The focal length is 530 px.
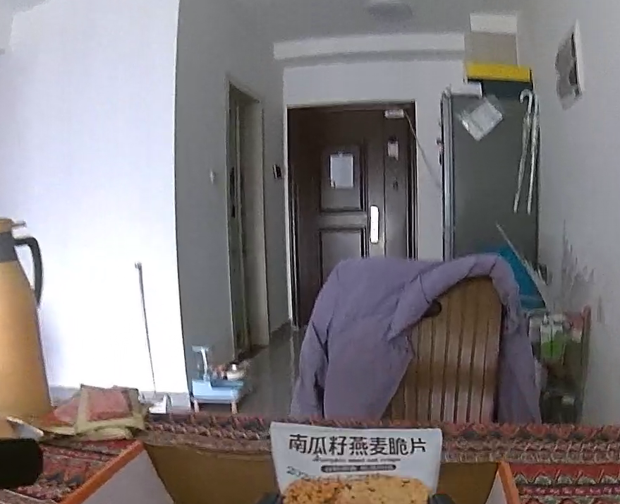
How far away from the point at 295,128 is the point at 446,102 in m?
2.174

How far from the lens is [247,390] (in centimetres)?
316.5

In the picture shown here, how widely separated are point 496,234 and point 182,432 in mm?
2641

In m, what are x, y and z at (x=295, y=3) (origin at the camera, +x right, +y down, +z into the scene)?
(-0.141, -1.929, 3.711)

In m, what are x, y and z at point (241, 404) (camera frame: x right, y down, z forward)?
(-0.406, 0.871, 2.949)

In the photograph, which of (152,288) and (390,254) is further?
(390,254)

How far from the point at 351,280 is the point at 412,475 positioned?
1.116 m

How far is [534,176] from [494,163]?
242 mm

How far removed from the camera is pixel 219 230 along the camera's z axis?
136.65 inches

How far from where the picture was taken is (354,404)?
119.1 cm

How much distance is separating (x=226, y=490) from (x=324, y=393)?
83.6cm

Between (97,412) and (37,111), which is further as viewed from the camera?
(37,111)

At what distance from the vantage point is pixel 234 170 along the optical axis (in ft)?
12.840

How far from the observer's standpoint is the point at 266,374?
3.473 meters

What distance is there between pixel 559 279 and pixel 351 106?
2.991m

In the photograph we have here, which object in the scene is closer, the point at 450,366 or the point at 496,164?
the point at 450,366

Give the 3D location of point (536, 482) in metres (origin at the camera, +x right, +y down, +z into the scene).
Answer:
(0.233, 0.228, 0.463)

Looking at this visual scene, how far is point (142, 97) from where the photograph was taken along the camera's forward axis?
2838mm

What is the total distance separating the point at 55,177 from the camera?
297.4 centimetres

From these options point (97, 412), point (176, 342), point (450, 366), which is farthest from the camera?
point (176, 342)

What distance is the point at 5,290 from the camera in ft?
2.149

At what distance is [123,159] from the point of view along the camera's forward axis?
113.33 inches

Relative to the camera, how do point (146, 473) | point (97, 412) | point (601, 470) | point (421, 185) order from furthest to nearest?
point (421, 185), point (97, 412), point (601, 470), point (146, 473)
